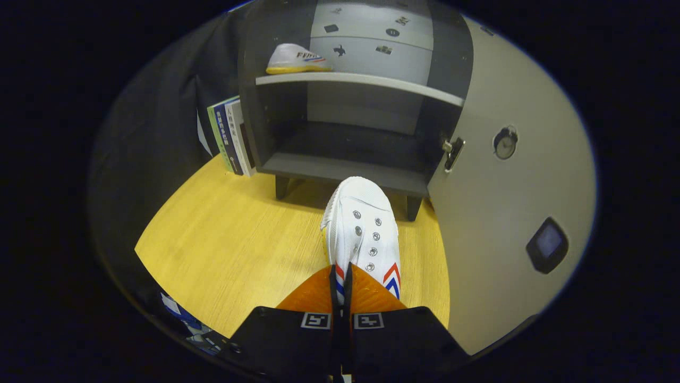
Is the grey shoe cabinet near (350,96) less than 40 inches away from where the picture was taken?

yes

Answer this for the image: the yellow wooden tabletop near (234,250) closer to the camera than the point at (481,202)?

no

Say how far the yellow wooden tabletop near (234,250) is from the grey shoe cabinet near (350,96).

around 22.1 inches

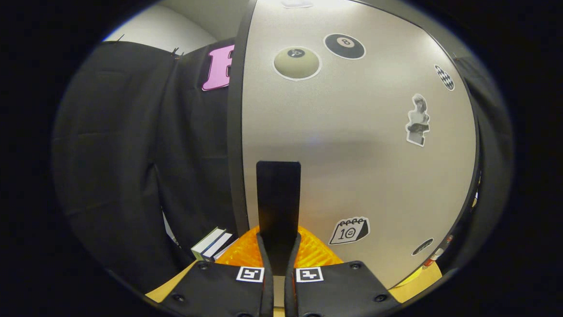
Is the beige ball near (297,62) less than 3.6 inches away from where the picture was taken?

no

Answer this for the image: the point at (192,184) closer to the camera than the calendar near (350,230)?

no

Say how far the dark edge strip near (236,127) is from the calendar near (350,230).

around 6.6 inches

